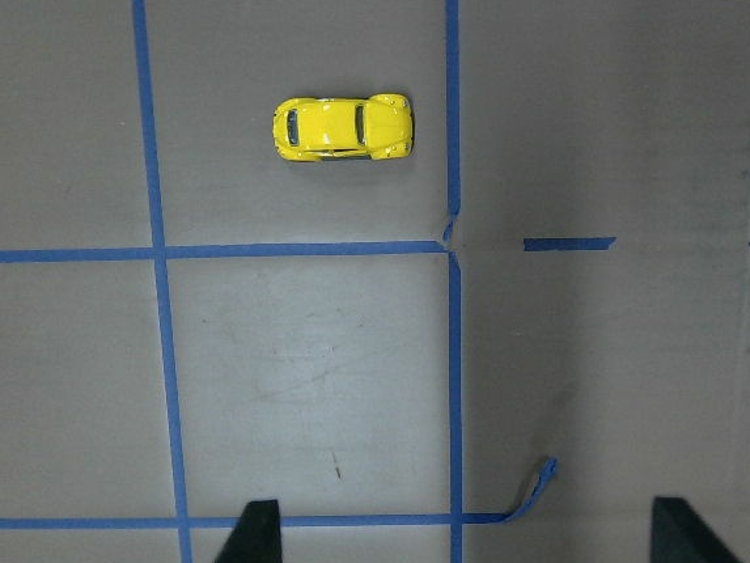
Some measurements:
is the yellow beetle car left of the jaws Yep.
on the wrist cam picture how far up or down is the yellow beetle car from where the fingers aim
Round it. Up: 14 centimetres.
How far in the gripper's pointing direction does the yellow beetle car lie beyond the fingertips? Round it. ~30 centimetres.
